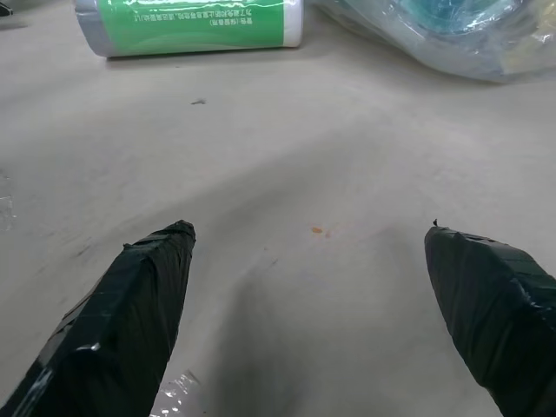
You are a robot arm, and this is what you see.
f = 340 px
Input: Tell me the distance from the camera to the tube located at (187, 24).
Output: 223 mm.
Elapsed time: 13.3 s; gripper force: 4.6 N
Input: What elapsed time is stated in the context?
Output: The stated elapsed time is 13.3 s.
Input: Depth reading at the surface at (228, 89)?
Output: 212 mm.
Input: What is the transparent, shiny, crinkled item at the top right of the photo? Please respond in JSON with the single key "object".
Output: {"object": "plastic bag"}
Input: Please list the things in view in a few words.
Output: Green-labelled cylinder, clear plastic bag, two black-wrapped gripper fingers, pale surface
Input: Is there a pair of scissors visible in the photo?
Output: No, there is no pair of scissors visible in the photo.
